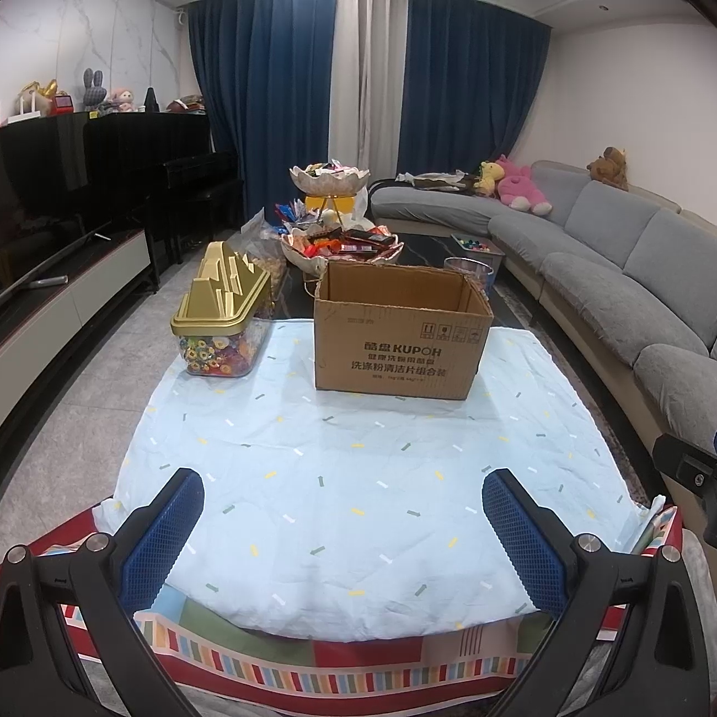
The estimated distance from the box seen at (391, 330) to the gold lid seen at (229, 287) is 25.7 cm.
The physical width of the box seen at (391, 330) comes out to 22.7 cm.
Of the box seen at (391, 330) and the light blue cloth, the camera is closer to the light blue cloth.
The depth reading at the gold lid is 49.0 cm.
